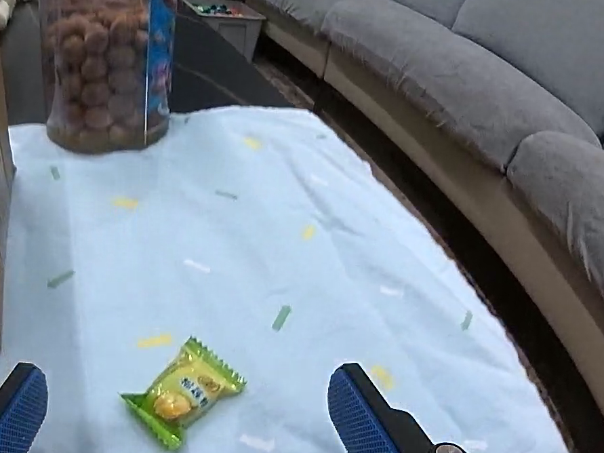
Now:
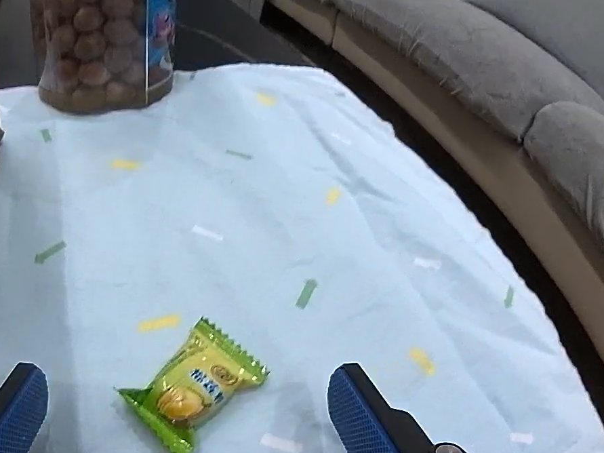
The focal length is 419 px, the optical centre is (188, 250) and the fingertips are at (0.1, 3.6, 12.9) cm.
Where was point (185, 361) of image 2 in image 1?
[176, 371]
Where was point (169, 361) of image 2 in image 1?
[163, 371]
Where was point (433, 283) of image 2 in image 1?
[396, 308]
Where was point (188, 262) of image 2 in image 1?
[179, 289]
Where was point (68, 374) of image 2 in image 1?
[78, 382]
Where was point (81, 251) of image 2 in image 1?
[88, 278]
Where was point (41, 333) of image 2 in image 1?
[54, 348]
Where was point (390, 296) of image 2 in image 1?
[356, 319]
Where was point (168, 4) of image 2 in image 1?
[166, 54]
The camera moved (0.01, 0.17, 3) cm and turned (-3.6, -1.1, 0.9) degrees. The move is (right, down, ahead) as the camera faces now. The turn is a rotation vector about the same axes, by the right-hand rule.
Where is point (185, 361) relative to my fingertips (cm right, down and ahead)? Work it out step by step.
Match in image 1: (176, 371)
Lens distortion: too large to triangulate
Depth by eye ≈ 13.4 cm
Right of the camera = (x - centre x) * depth / focal length = (185 - 188) * 13.4 / 419 = -0.1 cm
Down from the camera = (y - centre y) * depth / focal length = (361 - 250) * 13.4 / 419 = 3.5 cm
From the fingertips = (right, down, depth) - fingertips = (-0.1, 3.5, 13.4) - (0.1, 3.6, 12.9) = (-0.2, -0.1, 0.5) cm
Between the fingers? yes
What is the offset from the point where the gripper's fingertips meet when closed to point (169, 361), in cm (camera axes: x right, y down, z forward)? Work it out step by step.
Match in image 1: (163, 371)
Lens distortion: too large to triangulate
Depth by eye ≈ 13.6 cm
Right of the camera = (x - centre x) * depth / focal length = (169 - 188) * 13.6 / 419 = -0.6 cm
Down from the camera = (y - centre y) * depth / focal length = (361 - 250) * 13.6 / 419 = 3.6 cm
From the fingertips = (right, down, depth) - fingertips = (-0.6, 3.6, 13.6) - (0.1, 3.6, 12.9) = (-0.7, 0.0, 0.7) cm
Between the fingers? maybe
